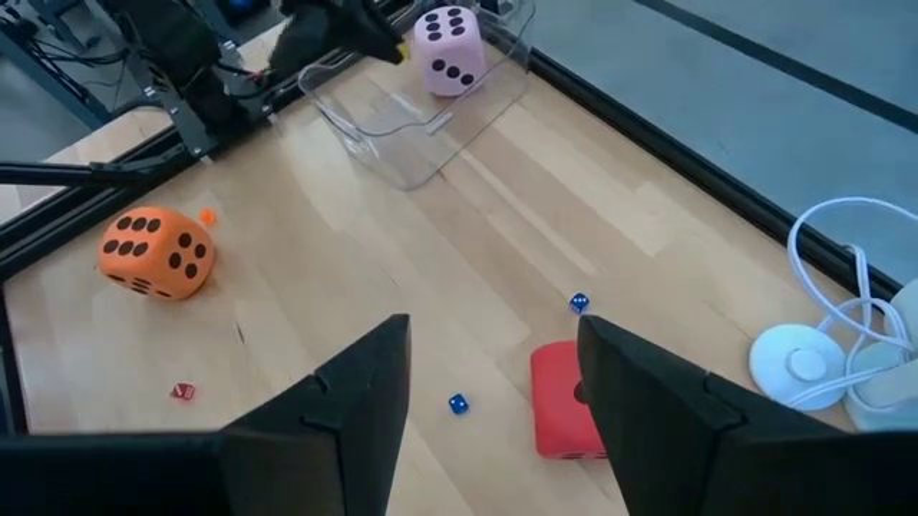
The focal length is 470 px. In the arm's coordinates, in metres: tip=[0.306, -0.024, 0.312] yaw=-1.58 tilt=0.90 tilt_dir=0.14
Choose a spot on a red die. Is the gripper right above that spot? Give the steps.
Red die: pixel (568, 439)
Where the gripper would land: (543, 470)
Error right in the image ≈ 0.021 m
Error up in the image ≈ 0.013 m
Image right, in the arm's axes = (cos(yaw), sin(yaw)) = (cos(-1.58), sin(-1.58)) = (-0.009, -1.000)
Image up, in the arm's axes = (-sin(yaw), cos(yaw)) = (1.000, -0.009)
Move = error right × image right + error up × image up = 0.021 × (-0.009, -1.000) + 0.013 × (1.000, -0.009) = (0.013, -0.021) m
Target = tip + move = (0.306, -0.024) + (0.013, -0.021) = (0.319, -0.045) m
Length of the move = √(0.013² + (-0.021)²) = 0.025 m
Lined up (within 0.02 m)? 0.025 ≥ 0.02, so no
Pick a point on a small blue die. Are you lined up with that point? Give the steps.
Small blue die: pixel (456, 402)
Where the gripper would land: (543, 470)
Error right in the image ≈ -0.072 m
Error up in the image ≈ 0.057 m
Image right, in the arm's axes = (cos(yaw), sin(yaw)) = (cos(-1.58), sin(-1.58)) = (-0.009, -1.000)
Image up, in the arm's axes = (-sin(yaw), cos(yaw)) = (1.000, -0.009)
Move = error right × image right + error up × image up = -0.072 × (-0.009, -1.000) + 0.057 × (1.000, -0.009) = (0.058, 0.071) m
Target = tip + move = (0.306, -0.024) + (0.058, 0.071) = (0.364, 0.047) m
Length of the move = √(0.058² + 0.071²) = 0.092 m
Lined up (within 0.02 m)? 0.092 ≥ 0.02, so no
